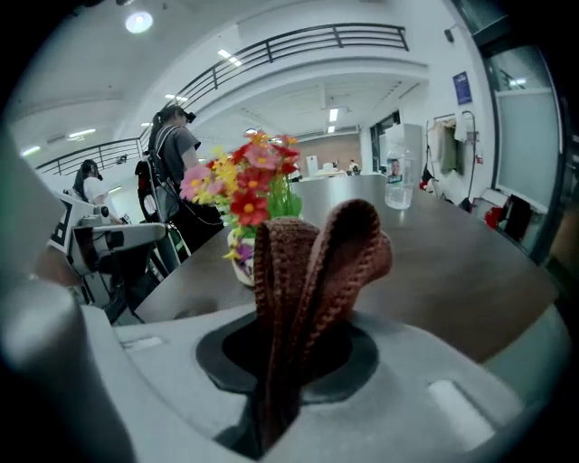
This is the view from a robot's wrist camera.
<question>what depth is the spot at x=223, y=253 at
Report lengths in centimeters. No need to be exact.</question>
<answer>Seen from the camera, the spot at x=223, y=253 lies at a depth of 29 cm.</answer>
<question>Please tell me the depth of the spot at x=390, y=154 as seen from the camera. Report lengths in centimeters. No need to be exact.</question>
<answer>From where the picture was taken, the spot at x=390, y=154 is about 29 cm away.</answer>
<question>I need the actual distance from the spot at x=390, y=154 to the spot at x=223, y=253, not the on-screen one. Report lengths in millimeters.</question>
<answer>The direct distance between the spot at x=390, y=154 and the spot at x=223, y=253 works out to 495 mm.</answer>
